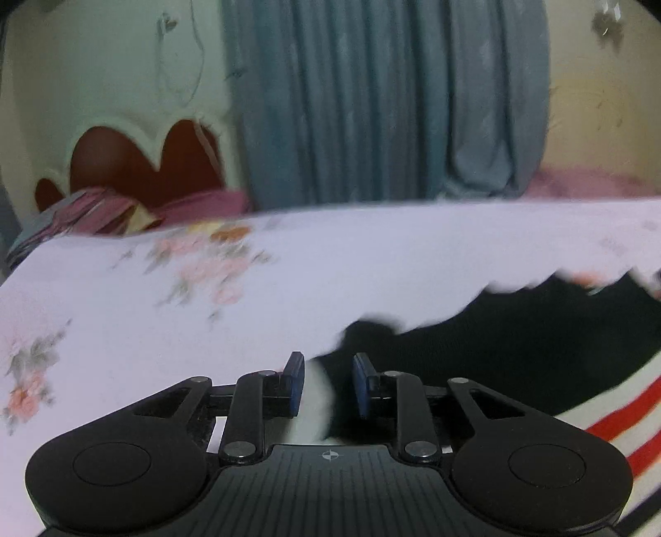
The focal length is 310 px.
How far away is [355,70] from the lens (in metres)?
1.065

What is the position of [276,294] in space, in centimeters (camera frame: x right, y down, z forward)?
(-4.9, 1.0, 27.4)

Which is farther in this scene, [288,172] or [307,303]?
[288,172]

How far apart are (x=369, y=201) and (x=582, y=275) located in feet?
3.961

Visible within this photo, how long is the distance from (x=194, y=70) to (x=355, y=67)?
0.736m

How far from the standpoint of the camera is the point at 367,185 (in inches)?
53.70

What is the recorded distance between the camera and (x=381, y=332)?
22.9cm

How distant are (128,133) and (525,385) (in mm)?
1748

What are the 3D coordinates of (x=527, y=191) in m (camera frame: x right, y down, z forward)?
(0.979, -0.458, 1.267)

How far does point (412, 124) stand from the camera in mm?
1222

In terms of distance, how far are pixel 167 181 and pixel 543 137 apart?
1.898 metres

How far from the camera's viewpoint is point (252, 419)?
0.241 feet

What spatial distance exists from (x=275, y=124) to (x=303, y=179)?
28.1 centimetres

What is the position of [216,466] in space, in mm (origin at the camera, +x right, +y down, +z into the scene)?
(-25, 40, 56)

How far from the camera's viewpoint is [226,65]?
1071 millimetres

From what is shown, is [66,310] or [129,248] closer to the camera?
[66,310]

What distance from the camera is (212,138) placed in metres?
1.241

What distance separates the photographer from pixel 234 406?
0.260 feet

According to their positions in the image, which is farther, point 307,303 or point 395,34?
point 395,34

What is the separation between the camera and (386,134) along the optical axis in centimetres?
123.1

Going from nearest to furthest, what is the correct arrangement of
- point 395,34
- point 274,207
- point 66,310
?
point 66,310, point 395,34, point 274,207

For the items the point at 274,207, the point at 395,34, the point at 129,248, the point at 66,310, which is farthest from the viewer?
the point at 274,207

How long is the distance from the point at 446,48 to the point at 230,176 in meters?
1.162
